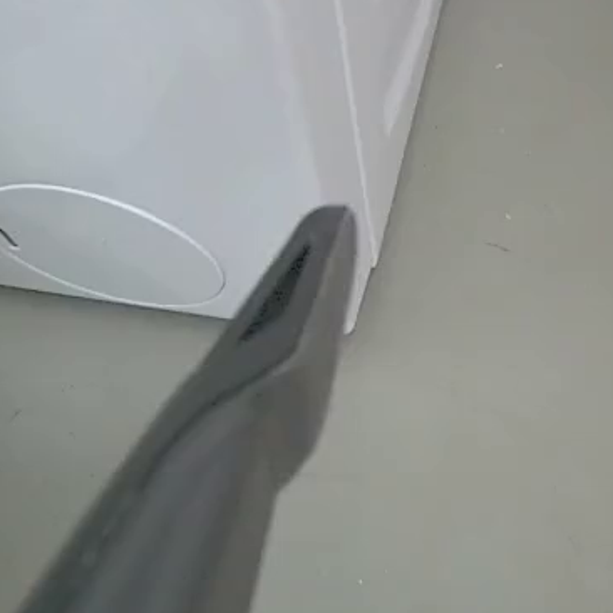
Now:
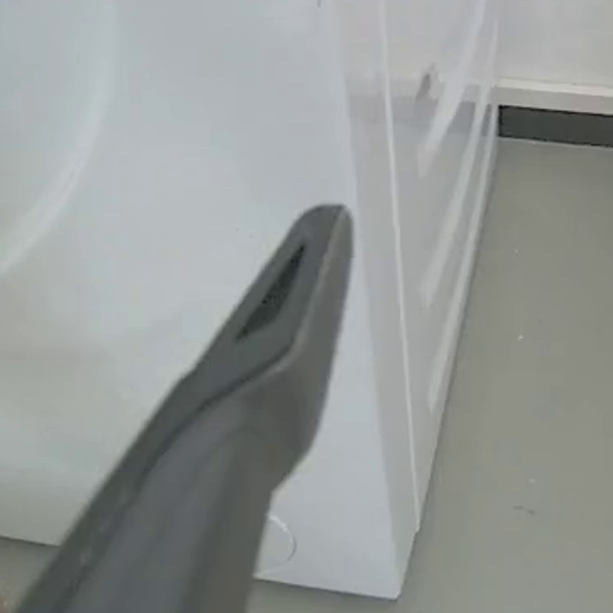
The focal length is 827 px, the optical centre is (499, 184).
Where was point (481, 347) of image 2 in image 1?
[454, 76]
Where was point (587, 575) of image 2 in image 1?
[566, 317]
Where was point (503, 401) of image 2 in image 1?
[477, 134]
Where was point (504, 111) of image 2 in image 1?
out of view
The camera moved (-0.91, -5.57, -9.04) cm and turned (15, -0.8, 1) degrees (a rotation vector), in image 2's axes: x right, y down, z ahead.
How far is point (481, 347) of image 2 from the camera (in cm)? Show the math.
In image 1: (454, 76)
Lens distortion: small
Without the rotation = (454, 76) rotated by (-15, 0.8, -1) degrees = (466, 294)
Shift in y = 294 − 347 = -53 px
Pixels from centre = 294 − 184 = 110 px
Depth = (focal length × move down − pixels from centre × move ahead) ÷ shift = (827 × (-5.57) − 110 × (-9.04)) ÷ (-53) = (-4606.39 − (-994.4)) ÷ (-53) = -3611.99 ÷ (-53) = 68.2 cm
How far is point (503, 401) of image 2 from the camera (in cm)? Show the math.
In image 1: (477, 134)
Lens distortion: small
Without the rotation = (477, 134) rotated by (-15, 0.8, -1) degrees = (489, 353)
Shift in y = 353 − 401 = -48 px
Pixels from centre = 353 − 184 = 169 px
Depth = (focal length × move down − pixels from centre × move ahead) ÷ shift = (827 × (-5.57) − 169 × (-9.04)) ÷ (-48) = (-4606.39 − (-1527.76)) ÷ (-48) = -3078.63 ÷ (-48) = 64.1 cm
